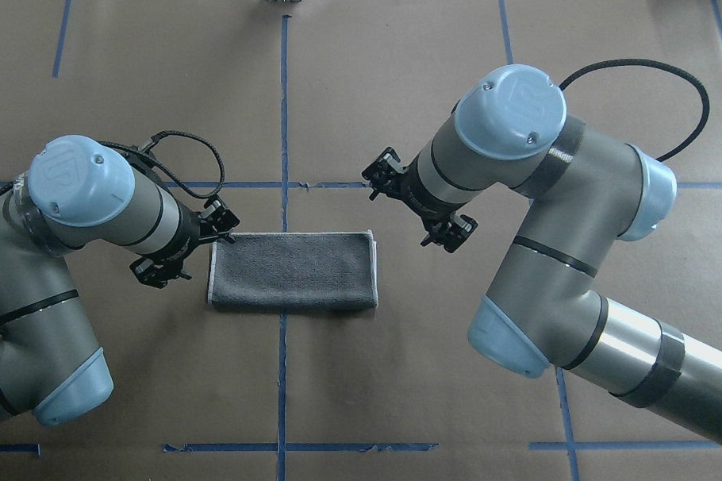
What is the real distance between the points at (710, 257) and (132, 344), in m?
0.89
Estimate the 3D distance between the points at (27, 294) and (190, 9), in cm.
71.7
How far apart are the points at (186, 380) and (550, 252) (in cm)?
52.2
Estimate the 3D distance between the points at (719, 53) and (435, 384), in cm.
80.6
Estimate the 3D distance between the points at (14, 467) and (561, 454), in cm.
73.7
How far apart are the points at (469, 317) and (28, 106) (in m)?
0.80
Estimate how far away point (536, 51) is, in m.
0.99
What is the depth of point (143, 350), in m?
0.80
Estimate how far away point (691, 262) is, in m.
0.86
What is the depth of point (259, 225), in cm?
87.2
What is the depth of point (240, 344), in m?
0.81
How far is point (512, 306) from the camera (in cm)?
48.1
